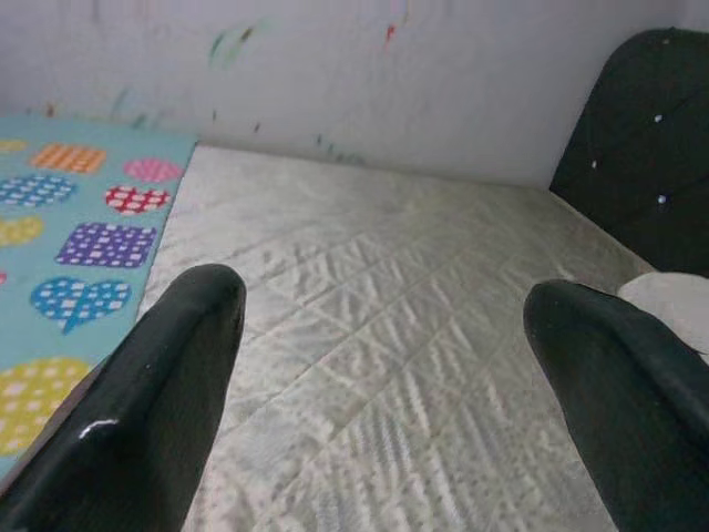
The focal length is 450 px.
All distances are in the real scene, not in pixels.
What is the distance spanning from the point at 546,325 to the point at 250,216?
0.898 meters

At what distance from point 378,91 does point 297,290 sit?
77.3 cm

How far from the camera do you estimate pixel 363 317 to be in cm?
73.8

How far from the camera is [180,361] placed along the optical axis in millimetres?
68

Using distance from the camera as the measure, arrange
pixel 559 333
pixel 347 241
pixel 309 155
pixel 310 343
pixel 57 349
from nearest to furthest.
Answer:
pixel 559 333 < pixel 57 349 < pixel 310 343 < pixel 347 241 < pixel 309 155

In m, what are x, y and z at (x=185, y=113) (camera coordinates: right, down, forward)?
(-0.467, -0.404, 1.199)

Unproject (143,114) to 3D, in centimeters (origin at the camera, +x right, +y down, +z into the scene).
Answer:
(-56.9, -39.3, 117.5)

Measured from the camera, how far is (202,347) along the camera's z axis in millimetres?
76

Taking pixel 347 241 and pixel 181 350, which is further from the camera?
pixel 347 241

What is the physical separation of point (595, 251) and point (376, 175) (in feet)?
2.104

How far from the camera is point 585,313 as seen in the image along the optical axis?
0.267 feet

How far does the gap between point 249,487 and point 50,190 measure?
2.317 feet

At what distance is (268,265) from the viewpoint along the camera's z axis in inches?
31.70

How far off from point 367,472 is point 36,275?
54.2cm

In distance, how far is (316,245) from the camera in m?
0.903

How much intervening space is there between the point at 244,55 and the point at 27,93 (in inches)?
20.79

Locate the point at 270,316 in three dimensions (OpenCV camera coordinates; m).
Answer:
(-0.137, 0.079, 0.690)

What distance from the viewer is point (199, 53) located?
113.6 cm

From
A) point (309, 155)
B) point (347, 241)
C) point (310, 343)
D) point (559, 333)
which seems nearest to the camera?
point (559, 333)

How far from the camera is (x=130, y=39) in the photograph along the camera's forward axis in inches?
42.68

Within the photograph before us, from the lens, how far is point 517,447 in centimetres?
57.8

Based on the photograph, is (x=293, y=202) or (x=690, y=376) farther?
(x=293, y=202)
